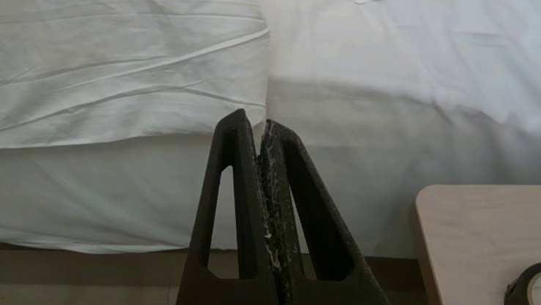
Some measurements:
Query: Next, the distance between the spot at [186, 187] and the pale wooden counter near [487, 242].
(1) 13 centimetres (2) 7 centimetres (3) 24 centimetres
Result: 3
Query: From this vantage point, how far off is the pale wooden counter near [487, 242]?
(1) 34 centimetres (2) 22 centimetres
Result: 1
Query: how much behind the spot at [104, 111] is the spot at [186, 187]
(1) 4 centimetres (2) 9 centimetres (3) 2 centimetres (4) 18 centimetres
Result: 2
Query: distance from camera to the spot at [148, 10]?
(1) 67 centimetres (2) 32 centimetres (3) 15 centimetres
Result: 2
